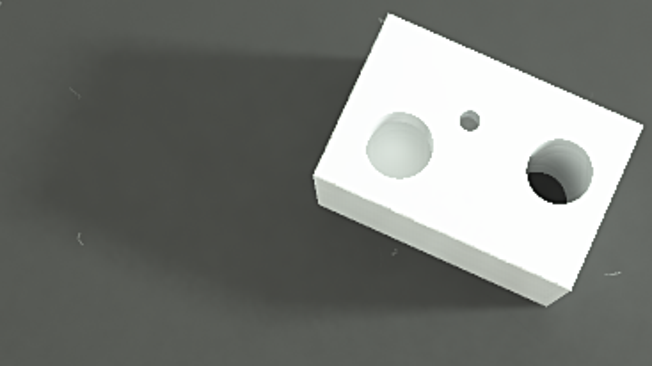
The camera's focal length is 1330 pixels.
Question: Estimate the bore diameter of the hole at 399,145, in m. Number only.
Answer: 0.022

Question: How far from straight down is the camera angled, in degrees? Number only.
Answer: 11

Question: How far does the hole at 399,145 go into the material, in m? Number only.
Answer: 0.014

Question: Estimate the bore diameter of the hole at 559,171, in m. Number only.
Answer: 0.021

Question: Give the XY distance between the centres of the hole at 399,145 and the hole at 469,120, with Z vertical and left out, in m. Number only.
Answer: 0.024

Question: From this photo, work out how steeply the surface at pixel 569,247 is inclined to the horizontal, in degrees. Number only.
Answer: 0

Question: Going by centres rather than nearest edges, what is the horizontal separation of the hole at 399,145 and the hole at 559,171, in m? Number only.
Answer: 0.051

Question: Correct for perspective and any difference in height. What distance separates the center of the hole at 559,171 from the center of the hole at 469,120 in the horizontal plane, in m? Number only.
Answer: 0.032

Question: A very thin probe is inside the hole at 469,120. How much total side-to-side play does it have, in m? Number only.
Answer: 0.007

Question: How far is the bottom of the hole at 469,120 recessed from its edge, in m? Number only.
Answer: 0.010

